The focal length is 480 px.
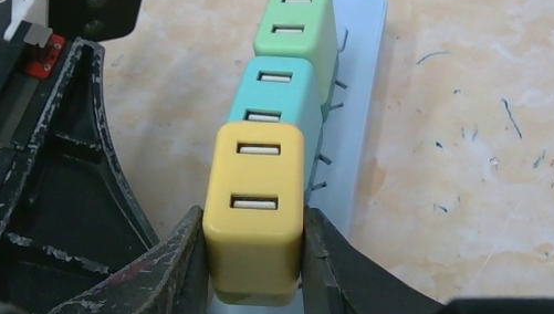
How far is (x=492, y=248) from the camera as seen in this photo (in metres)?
0.197

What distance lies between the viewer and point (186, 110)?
266 mm

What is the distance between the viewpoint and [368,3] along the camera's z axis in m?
0.251

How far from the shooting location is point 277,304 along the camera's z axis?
0.454ft

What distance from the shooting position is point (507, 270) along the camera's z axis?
19.2cm

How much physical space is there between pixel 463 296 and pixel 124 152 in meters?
0.179

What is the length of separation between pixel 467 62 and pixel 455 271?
117 mm

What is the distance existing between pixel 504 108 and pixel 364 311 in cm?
19.6

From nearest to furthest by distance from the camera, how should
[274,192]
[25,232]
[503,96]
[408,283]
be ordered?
[274,192]
[25,232]
[408,283]
[503,96]

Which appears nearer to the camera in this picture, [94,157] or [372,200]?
[94,157]

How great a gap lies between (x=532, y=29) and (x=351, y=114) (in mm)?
128

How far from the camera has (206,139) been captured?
0.827 ft

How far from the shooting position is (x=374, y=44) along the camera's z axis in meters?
0.234

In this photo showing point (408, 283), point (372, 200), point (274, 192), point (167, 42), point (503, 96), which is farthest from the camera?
point (167, 42)

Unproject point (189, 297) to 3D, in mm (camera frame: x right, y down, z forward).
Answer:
(-20, 32, 109)

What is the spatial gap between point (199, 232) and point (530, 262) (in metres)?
0.142

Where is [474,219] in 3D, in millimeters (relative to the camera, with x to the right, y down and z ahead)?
(85, 27, 205)

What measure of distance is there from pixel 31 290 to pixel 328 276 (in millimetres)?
95

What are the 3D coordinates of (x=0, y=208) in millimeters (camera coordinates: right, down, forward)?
(-79, 15, 135)

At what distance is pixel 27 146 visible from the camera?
14.5 cm

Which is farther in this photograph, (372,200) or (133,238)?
(372,200)

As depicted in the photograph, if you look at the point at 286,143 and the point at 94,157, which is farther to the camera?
the point at 94,157

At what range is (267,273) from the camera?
0.413 ft
